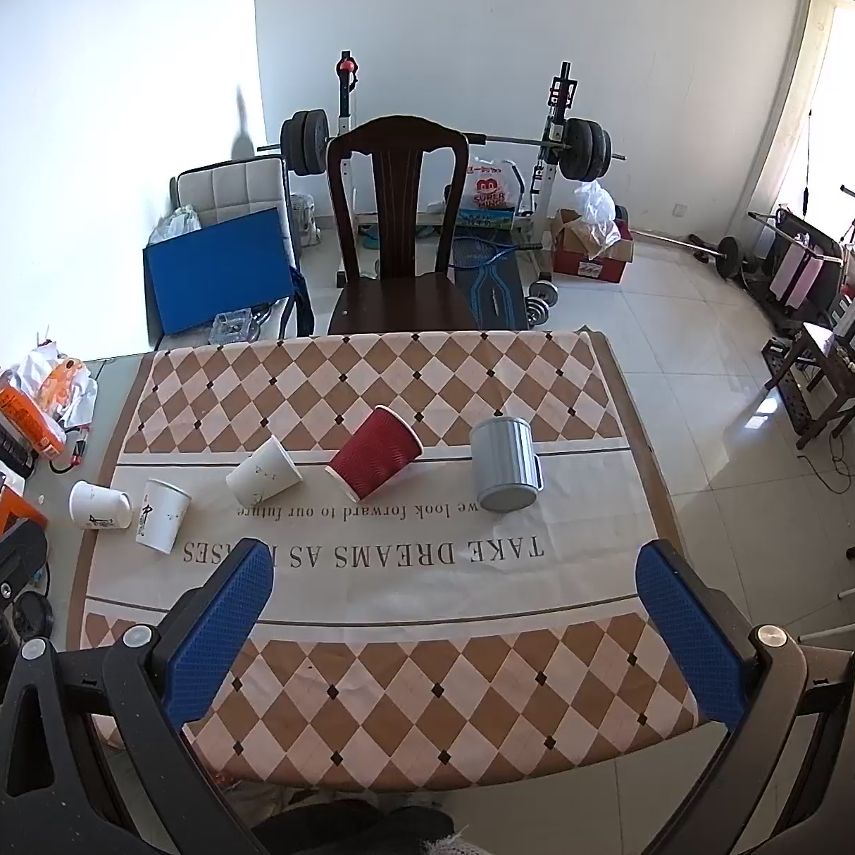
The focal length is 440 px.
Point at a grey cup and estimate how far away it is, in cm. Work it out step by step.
Location: (506, 465)
Edge pixels: (500, 417), (512, 509)
Apparent span = √((512 − 500)² + (509 − 417)²) = 93 px
Actual span ≈ 12.4 cm
Distance from the camera = focal length × actual span / apparent span = 440 × 12.4 / 93 = 58.7 cm
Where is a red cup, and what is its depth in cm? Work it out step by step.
Location: (385, 443)
Edge pixels: (339, 482), (406, 423)
Apparent span = √((406 − 339)² + (482 − 423)²) = 89 px
Actual span ≈ 11.6 cm
Distance from the camera = focal length × actual span / apparent span = 440 × 11.6 / 89 = 57.3 cm
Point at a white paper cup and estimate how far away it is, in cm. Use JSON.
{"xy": [166, 503], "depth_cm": 49.0}
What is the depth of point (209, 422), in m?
0.644
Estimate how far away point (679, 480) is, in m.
1.512
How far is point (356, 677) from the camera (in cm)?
44.1
